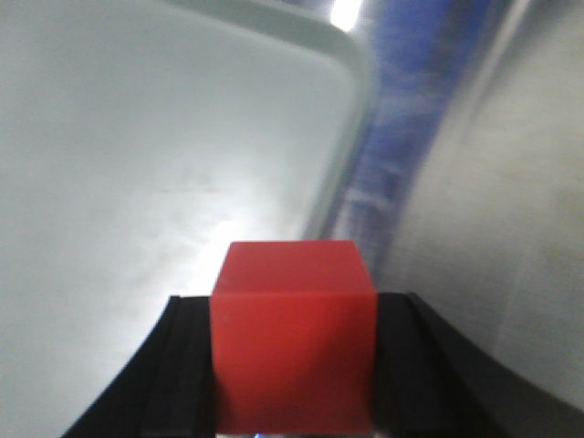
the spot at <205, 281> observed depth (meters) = 0.201
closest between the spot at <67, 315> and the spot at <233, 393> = spot at <233, 393>
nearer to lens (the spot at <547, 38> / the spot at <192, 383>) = spot at <192, 383>
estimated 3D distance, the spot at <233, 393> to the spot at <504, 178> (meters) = 0.164
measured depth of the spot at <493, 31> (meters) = 0.219
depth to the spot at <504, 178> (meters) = 0.207
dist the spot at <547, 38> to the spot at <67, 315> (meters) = 0.257
